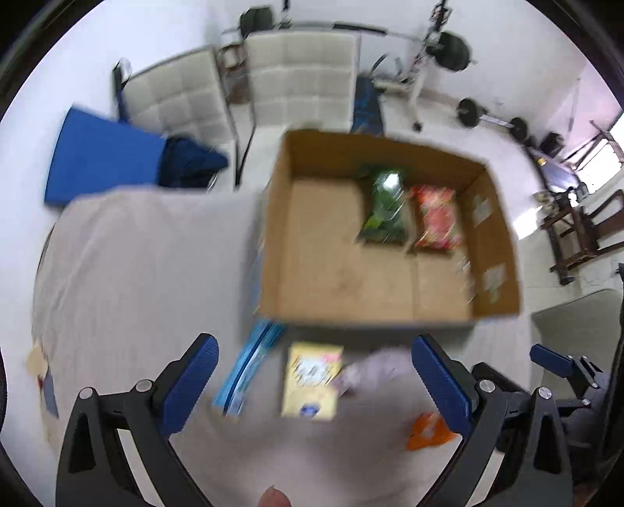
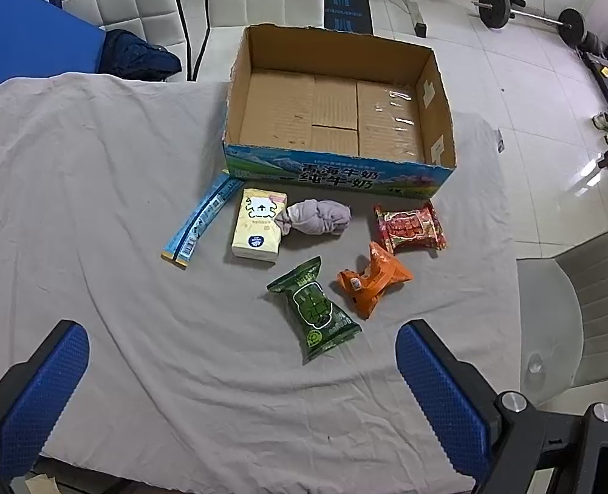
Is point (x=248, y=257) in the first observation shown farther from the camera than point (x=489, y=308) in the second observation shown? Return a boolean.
false

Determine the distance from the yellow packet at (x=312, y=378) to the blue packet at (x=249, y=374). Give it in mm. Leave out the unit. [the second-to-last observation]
80

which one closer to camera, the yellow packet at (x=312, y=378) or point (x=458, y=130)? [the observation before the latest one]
yellow packet at (x=312, y=378)

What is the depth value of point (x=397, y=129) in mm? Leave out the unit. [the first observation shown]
1379

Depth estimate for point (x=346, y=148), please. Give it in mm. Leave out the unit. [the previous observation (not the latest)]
307

